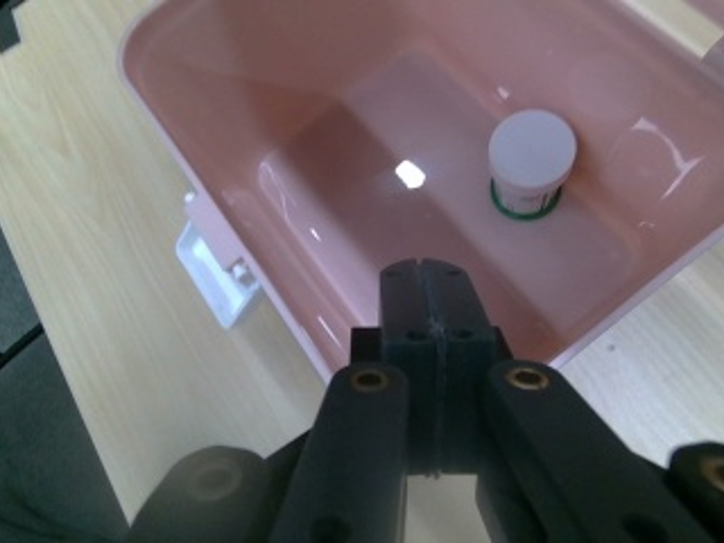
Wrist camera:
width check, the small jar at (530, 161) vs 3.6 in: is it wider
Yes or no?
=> no
